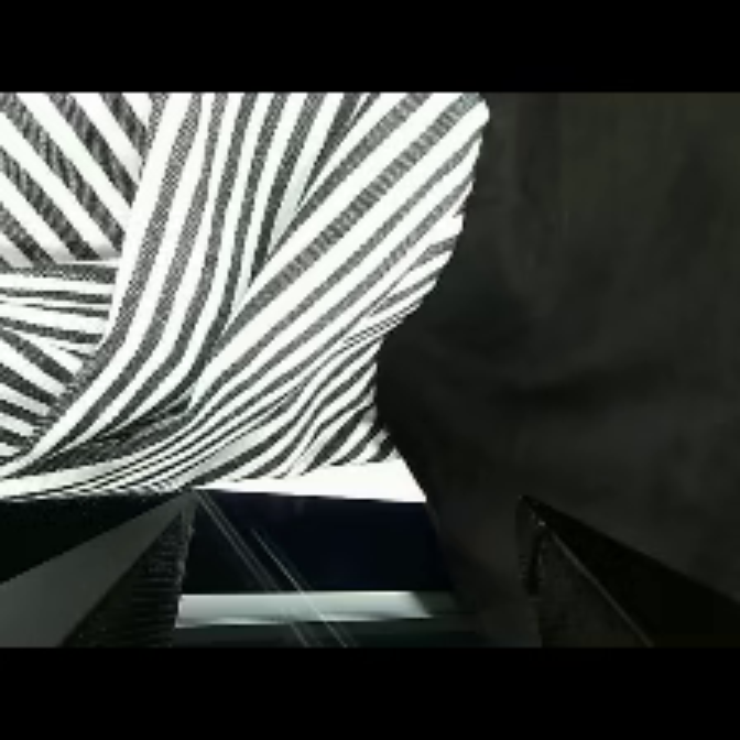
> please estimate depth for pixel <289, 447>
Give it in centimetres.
21.9 centimetres
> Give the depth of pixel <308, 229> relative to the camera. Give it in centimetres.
17.0 centimetres
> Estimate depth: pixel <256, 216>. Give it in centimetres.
18.2 centimetres
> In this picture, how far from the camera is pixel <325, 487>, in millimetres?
268 millimetres
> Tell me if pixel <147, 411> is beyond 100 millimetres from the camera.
Yes
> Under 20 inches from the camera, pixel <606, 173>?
Yes
